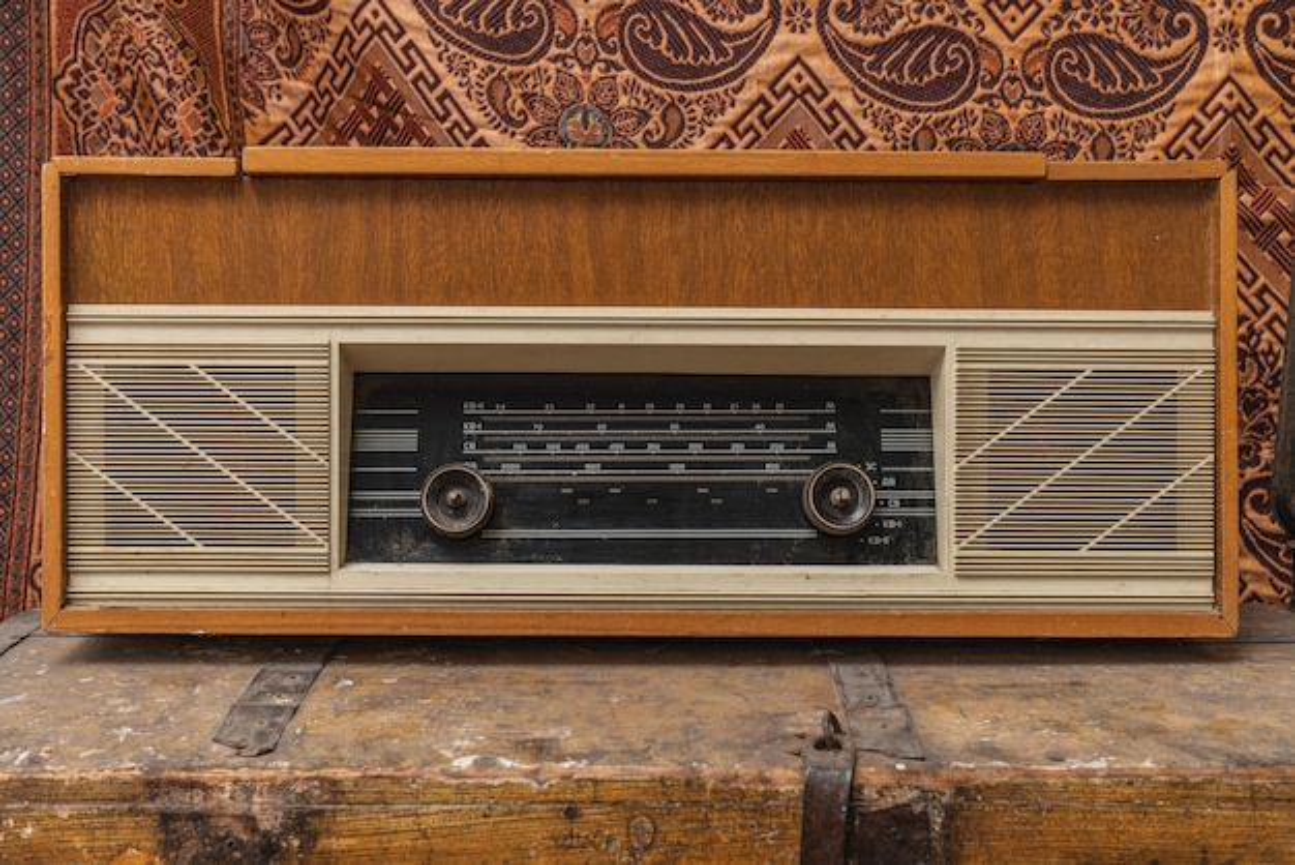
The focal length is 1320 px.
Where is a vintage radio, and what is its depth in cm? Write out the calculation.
Pixel: (640, 398)
Edges: (52, 390), (1227, 398)
Span in pixels = sqrt((1227 - 52)^2 + (398 - 390)^2) = 1175 px
Physical span: about 59.9 cm
Depth = focal length * physical span / span in pixels = 1320 * 59.9 / 1175 = 67.3 cm
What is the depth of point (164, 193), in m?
0.665
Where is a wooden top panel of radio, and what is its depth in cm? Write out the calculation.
Pixel: (642, 234)
Edges: (63, 226), (1229, 226)
Span in pixels = 1229 - 63 = 1166 px
Physical span: about 59.3 cm
Depth = focal length * physical span / span in pixels = 1320 * 59.3 / 1166 = 67.1 cm
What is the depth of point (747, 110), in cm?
90.5
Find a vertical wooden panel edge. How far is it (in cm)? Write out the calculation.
Pixel: (52, 398)
Edges: (48, 625), (52, 162)
Span in pixels = sqrt((52 - 48)^2 + (625 - 162)^2) = 463 px
Physical span: about 23.2 cm
Depth = focal length * physical span / span in pixels = 1320 * 23.2 / 463 = 66.1 cm
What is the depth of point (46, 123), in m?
0.897
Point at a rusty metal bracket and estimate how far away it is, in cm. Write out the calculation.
Pixel: (272, 702)
Edges: (232, 748), (329, 642)
Span in pixels = sqrt((329 - 232)^2 + (748 - 642)^2) = 144 px
Physical span: about 6.7 cm
Depth = focal length * physical span / span in pixels = 1320 * 6.7 / 144 = 61.4 cm
